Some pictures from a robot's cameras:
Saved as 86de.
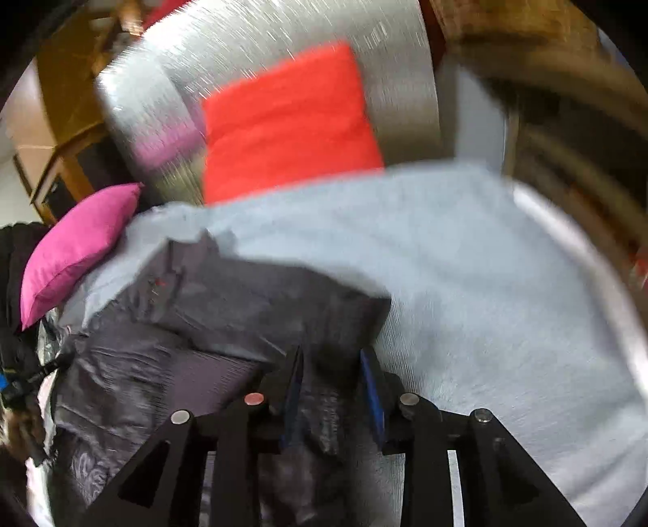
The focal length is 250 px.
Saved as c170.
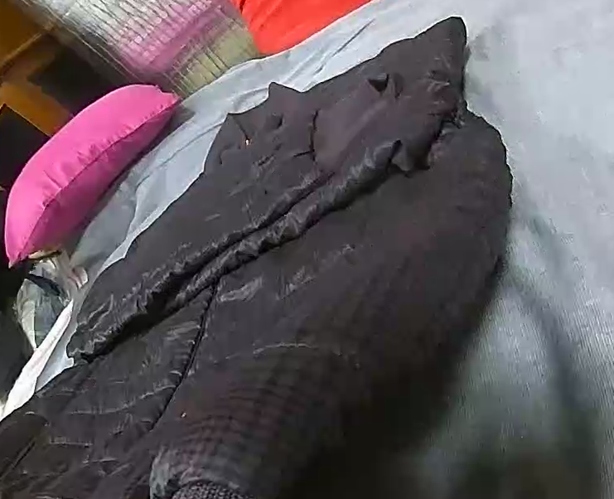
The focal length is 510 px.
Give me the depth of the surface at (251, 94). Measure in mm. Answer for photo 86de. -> 398
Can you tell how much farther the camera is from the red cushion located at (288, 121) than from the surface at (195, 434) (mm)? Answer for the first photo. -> 325
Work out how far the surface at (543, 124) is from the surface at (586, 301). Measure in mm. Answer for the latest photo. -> 138
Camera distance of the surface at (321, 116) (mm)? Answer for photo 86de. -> 377
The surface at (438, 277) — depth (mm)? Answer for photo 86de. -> 198
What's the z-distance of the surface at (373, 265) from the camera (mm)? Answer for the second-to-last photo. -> 225
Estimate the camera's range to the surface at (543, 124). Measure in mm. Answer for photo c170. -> 294
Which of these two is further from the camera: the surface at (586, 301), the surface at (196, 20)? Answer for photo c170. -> surface at (196, 20)
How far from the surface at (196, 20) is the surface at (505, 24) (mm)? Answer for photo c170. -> 847
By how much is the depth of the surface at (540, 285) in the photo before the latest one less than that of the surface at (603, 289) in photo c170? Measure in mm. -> 43
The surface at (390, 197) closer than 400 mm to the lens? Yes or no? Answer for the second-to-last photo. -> yes
